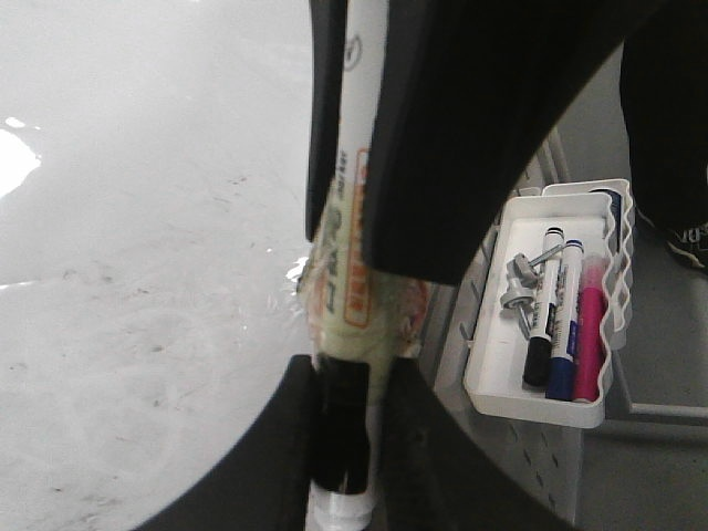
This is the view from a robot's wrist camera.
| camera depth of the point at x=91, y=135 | 21.9 cm |
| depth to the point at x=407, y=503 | 8.2 cm |
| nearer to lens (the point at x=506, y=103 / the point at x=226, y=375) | the point at x=506, y=103 |
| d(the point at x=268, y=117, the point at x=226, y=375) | 12.9 cm |
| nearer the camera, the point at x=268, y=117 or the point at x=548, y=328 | the point at x=268, y=117 |
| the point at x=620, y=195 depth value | 53.1 cm |
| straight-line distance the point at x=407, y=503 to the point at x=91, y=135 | 19.5 cm |
